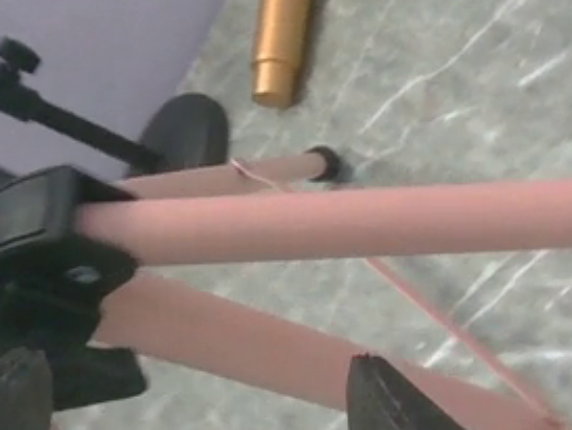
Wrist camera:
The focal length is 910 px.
Find the distance between the spot at pixel (91,246) and the camera. Give it in inches. No need to be exact. Answer in JSON.
Answer:
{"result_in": 7}
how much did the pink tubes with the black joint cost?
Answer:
can't tell from the photo
From the spot at pixel (480,166), how far is the black leg collar seen at (26,261)? Give it in inches. No need to be exact. Answer in JSON.
Answer:
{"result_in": 11}
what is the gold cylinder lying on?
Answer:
it's lying on the grey marbled surface.
How much extra depth does the spot at pixel (3,152) have over the black leg collar seen at (26,261)? Give it in inches. No need to be exact. Answer in JSON.
Answer:
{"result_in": 20}
Find the distance between the spot at pixel (405,221) and the camera. Give it in inches. No need to be exact. Answer in JSON.
Answer:
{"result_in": 7}
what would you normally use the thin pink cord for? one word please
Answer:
tying
